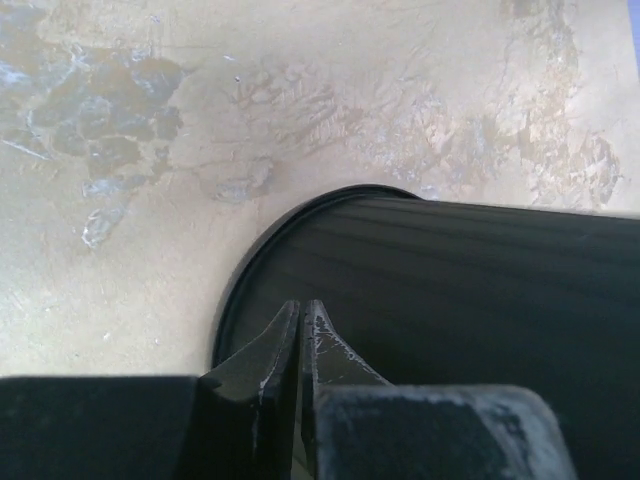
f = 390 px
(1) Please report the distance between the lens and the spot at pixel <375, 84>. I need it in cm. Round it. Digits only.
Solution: 29
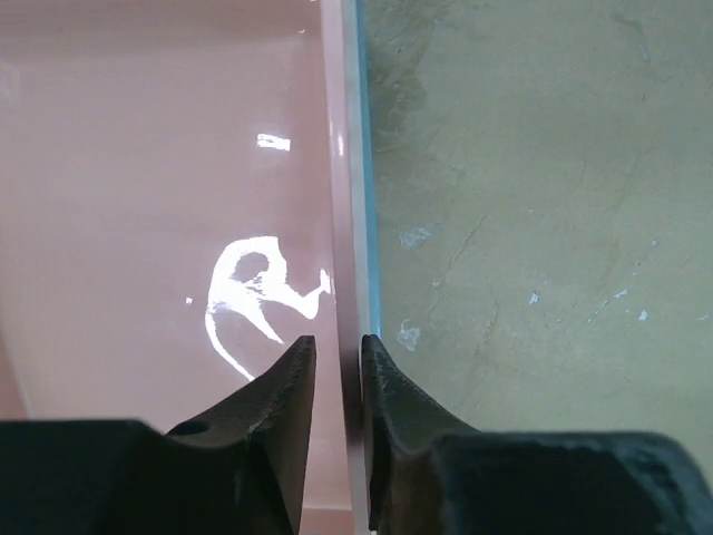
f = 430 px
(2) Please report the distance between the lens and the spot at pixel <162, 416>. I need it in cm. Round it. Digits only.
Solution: 31
